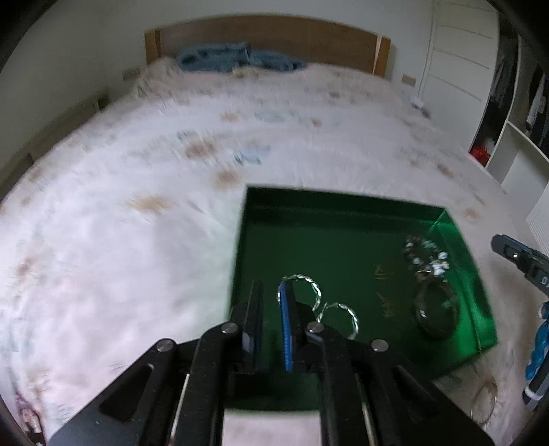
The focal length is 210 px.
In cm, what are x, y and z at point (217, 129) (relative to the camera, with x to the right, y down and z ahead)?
(-12.1, -22.6, 42.0)

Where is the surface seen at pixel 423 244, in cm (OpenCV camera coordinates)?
(20.4, 1.8, 23.0)

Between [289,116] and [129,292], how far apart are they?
517 mm

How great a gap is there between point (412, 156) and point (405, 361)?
509 mm

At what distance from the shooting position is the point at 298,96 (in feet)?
2.220

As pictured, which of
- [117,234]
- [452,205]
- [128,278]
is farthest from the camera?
[452,205]

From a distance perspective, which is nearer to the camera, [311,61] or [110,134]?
[110,134]

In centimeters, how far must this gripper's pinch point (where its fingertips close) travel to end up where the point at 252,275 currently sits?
6.8

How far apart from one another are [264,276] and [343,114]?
59.0cm

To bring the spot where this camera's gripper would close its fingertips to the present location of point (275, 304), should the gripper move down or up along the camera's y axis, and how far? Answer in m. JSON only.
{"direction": "down", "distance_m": 0.030}

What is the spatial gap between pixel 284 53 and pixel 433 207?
1.472 meters

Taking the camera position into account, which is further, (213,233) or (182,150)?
(182,150)

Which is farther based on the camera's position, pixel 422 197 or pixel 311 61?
pixel 311 61

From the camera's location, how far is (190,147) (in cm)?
36.1

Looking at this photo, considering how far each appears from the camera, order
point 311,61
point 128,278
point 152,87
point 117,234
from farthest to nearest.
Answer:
point 311,61, point 152,87, point 117,234, point 128,278

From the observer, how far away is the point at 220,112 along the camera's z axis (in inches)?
20.16

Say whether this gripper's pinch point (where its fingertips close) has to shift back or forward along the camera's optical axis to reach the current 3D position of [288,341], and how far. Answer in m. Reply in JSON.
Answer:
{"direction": "back", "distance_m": 0.058}

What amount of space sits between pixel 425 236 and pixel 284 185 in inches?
8.57

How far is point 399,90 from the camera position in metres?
1.329

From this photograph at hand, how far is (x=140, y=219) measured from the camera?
0.235 metres

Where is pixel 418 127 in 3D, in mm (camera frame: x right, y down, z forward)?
(579, -407, 607)

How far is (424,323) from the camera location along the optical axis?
0.159 metres

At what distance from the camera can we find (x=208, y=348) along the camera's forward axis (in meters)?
0.065

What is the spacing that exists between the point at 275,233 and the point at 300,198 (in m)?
0.052

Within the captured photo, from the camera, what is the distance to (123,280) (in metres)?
0.179

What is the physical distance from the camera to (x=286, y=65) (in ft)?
3.108

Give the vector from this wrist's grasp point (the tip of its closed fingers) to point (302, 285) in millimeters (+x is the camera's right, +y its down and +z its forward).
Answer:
(29, 16, 60)
